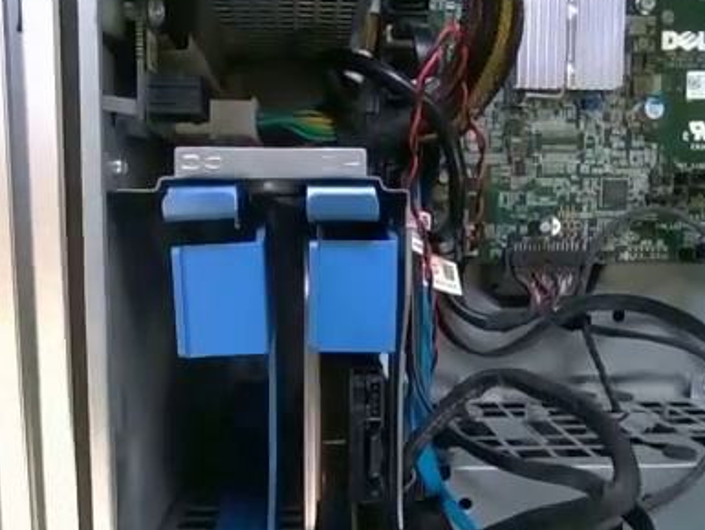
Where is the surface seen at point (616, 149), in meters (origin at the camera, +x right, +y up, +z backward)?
(0.111, 0.048, -0.312)

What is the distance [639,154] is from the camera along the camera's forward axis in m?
0.314

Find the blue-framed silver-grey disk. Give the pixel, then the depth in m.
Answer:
(352, 298), 0.169 m

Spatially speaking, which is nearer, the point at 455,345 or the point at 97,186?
the point at 97,186

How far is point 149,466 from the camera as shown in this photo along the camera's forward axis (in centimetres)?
21.1

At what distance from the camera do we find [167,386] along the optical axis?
0.742ft

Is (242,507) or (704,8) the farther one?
(704,8)

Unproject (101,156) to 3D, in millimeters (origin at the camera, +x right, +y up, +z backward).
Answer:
(-53, 23, -153)

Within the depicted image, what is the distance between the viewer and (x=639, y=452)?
0.820 ft

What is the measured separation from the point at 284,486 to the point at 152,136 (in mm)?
107

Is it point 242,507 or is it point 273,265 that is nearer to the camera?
point 273,265

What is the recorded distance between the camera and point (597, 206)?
31.3 centimetres

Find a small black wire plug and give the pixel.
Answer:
[370, 441]

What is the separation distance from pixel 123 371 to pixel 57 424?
16.3cm

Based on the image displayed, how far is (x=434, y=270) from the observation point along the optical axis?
0.259 metres

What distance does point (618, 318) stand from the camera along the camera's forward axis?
331 millimetres

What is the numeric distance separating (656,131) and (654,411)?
0.118 meters

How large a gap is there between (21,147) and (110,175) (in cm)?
18.0

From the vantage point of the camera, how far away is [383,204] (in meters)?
0.172
